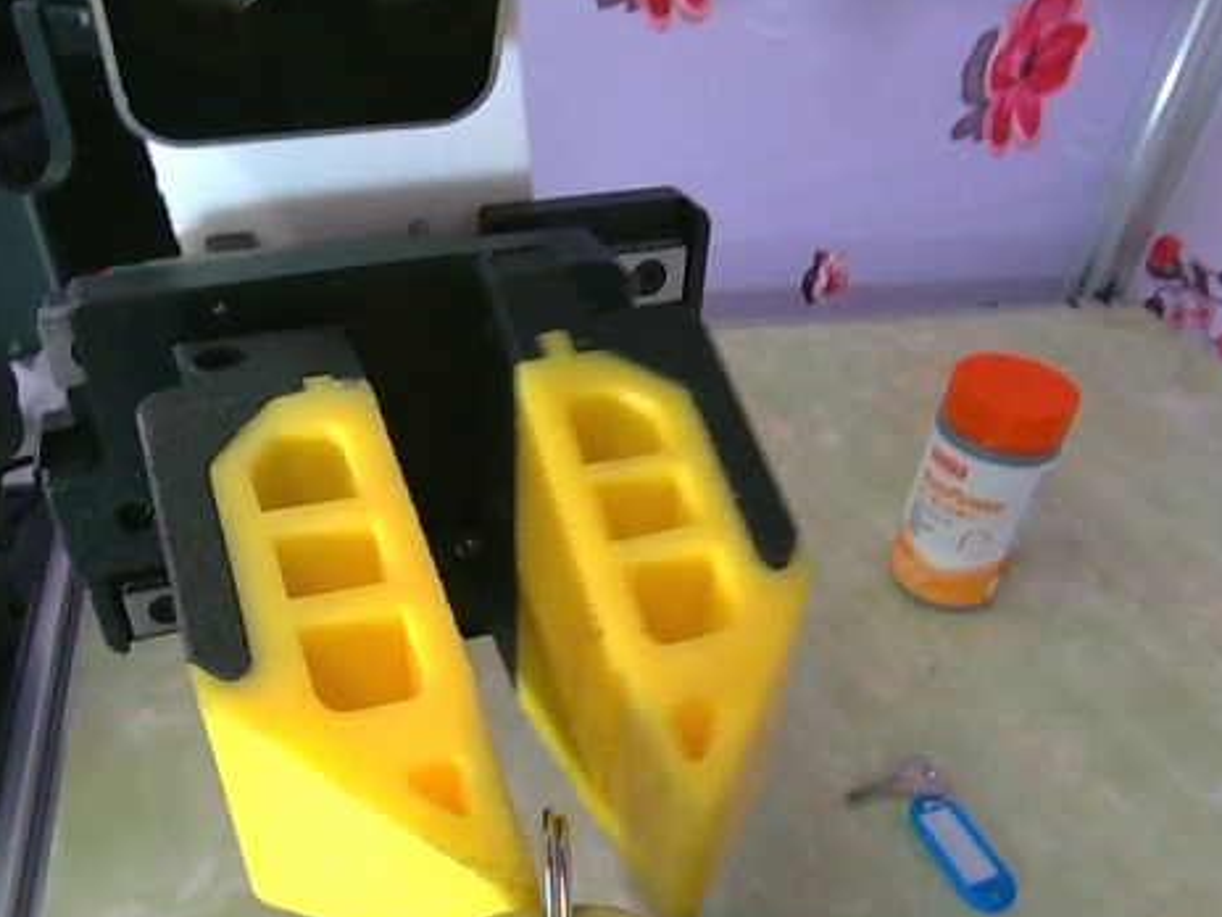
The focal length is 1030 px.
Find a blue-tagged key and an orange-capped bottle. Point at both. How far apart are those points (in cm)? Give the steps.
Blue-tagged key: pixel (946, 831), depth ~ 37.7 cm
Orange-capped bottle: pixel (1012, 404), depth ~ 41.0 cm
Offset in the image plane ~ 16.7 cm
Depth offset = 41.0 - 37.7 = 3.3 cm
Total distance = sqrt(offset in the image plane**2 + depth offset**2) = sqrt(16.7**2 + 3.3**2) = 17.0 cm
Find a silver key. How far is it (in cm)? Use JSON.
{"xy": [917, 778], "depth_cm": 39.8}
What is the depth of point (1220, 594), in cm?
49.7
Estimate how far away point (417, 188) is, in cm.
14.9
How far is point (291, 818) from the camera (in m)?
0.099
